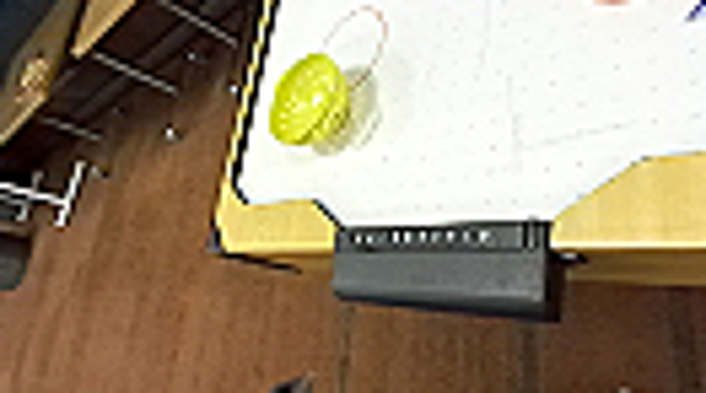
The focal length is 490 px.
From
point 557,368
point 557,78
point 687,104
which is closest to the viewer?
point 687,104

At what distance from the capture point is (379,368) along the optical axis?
142.5 centimetres

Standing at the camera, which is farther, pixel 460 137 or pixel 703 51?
pixel 460 137

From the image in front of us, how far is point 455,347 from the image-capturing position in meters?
1.266

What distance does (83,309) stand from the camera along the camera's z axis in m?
3.408

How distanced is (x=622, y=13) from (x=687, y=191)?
0.539ft

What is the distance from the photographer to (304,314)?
5.717 ft

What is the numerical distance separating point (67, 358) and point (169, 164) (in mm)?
1470

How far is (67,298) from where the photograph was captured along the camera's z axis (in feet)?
12.238

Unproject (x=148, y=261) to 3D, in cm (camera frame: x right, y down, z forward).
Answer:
(-115.5, 36.7, 287.9)

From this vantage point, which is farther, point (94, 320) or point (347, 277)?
point (94, 320)

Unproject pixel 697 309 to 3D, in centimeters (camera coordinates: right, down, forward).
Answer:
(66.8, 22.1, 89.6)

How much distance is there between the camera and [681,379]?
0.886 meters

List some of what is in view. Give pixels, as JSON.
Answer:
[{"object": "yellow-green bowl", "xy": [315, 99]}]

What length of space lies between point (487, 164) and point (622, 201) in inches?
5.04

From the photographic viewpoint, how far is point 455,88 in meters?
0.475

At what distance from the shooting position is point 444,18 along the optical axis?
1.695ft

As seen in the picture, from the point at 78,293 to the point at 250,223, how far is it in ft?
11.536
